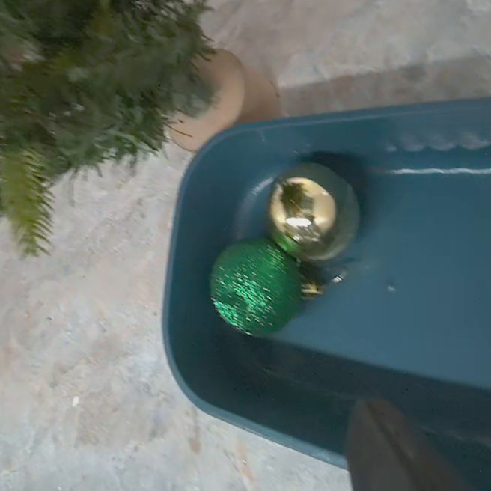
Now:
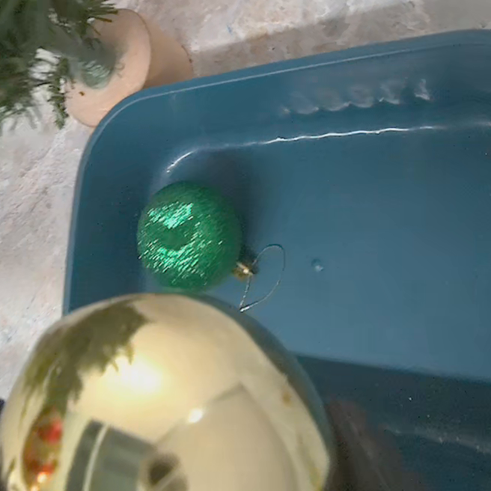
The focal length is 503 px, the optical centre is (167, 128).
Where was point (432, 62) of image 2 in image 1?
out of view
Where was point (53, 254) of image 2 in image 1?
[147, 258]
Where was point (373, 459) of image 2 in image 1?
on the gripper
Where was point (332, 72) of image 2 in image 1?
[411, 119]
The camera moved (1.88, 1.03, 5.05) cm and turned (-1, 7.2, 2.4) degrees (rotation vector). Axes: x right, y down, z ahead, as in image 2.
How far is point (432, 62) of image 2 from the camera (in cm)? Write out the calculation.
In image 1: out of view, so can't triangulate
Depth by eye ≈ 21.4 cm
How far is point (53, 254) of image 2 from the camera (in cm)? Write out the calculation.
In image 1: (147, 258)
Lens distortion: small, but non-square pixels can throw off triangulation
Depth by eye ≈ 38.8 cm
